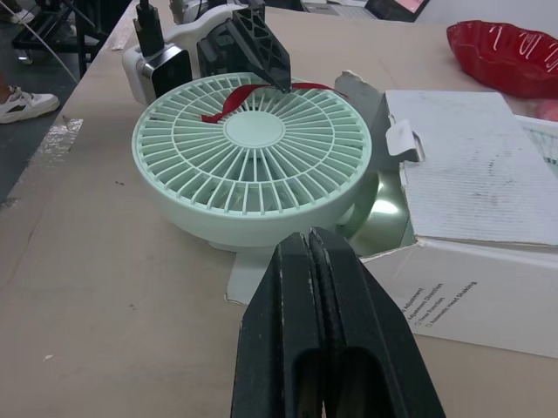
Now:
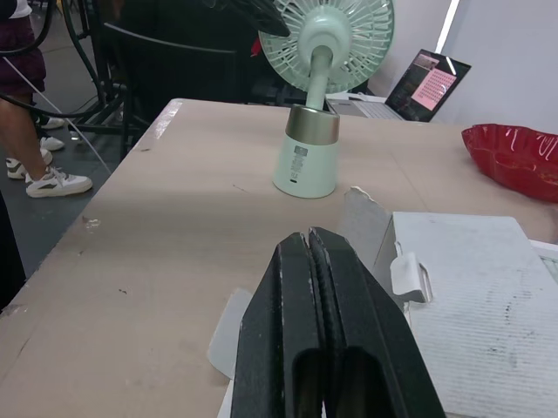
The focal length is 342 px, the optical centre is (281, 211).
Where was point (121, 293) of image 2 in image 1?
[118, 185]
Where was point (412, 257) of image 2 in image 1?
[407, 123]
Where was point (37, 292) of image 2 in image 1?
[32, 187]
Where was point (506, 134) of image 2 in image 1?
[490, 31]
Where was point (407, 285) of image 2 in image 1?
[402, 147]
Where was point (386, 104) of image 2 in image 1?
[366, 8]
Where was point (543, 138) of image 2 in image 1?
[526, 35]
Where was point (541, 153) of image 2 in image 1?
[522, 52]
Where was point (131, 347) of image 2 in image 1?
[137, 230]
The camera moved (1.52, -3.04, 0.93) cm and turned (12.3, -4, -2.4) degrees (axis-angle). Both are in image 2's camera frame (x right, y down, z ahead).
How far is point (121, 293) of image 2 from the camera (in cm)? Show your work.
Match in image 1: (118, 185)
Lens distortion: small
With the camera's turn undone = (118, 185) rotated by (-12.3, 4, 2.4) degrees = (145, 252)
Disparity in y = 252 - 293 = -41 px
Pixels from centre = 252 - 211 = 41 px
Depth = (focal length × move down - pixels from centre × move ahead) / disparity = (342 × (-3.04) - 41 × 0.93) / (-41) = (-1039.68 - 38.13) / (-41) = -1077.81 / (-41) = 26.3 cm
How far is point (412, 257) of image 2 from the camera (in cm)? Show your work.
Match in image 1: (407, 123)
Lens distortion: small
With the camera's turn undone = (407, 123) rotated by (-12.3, 4, 2.4) degrees = (433, 203)
Disparity in y = 203 - 257 = -54 px
Pixels from centre = 203 - 211 = -8 px
Depth = (focal length × move down - pixels from centre × move ahead) / disparity = (342 × (-3.04) - (-8) × 0.93) / (-54) = (-1039.68 - (-7.44)) / (-54) = -1032.24 / (-54) = 19.1 cm
